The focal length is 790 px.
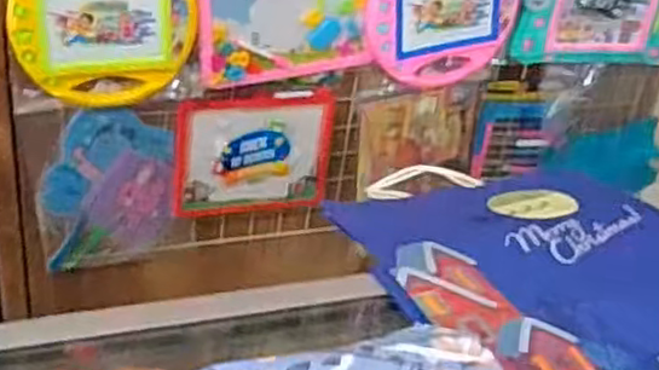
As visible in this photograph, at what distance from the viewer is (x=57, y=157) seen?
127.2cm

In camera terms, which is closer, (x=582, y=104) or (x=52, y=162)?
(x=52, y=162)

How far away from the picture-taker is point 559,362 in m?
0.527

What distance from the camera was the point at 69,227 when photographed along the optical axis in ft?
4.409

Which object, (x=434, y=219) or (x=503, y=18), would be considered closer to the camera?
(x=434, y=219)

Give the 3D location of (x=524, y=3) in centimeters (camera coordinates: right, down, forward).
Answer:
(33.4, -31.9, 141.9)

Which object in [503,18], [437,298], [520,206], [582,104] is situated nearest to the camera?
[437,298]

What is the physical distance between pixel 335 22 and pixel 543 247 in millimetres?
749

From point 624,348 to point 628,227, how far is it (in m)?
0.151

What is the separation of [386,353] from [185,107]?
3.028 feet

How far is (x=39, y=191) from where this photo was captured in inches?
50.92

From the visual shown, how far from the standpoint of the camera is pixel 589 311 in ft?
1.874

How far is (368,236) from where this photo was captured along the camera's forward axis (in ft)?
2.124

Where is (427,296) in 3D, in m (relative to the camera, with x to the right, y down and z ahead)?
(0.065, 0.076, 0.567)

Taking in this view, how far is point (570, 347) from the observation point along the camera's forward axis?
53.6 cm

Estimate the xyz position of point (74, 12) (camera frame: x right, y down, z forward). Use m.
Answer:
(-0.383, -0.259, 1.130)

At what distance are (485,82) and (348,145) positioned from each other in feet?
0.911

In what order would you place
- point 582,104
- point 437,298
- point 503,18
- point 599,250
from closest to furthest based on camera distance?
point 437,298 → point 599,250 → point 503,18 → point 582,104

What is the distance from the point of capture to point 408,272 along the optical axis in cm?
58.7

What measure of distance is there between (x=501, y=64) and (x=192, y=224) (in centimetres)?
63.3

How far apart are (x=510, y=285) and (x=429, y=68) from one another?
34.41 inches

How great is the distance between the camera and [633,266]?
62.0 cm

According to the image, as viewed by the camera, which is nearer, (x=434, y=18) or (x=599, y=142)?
(x=434, y=18)
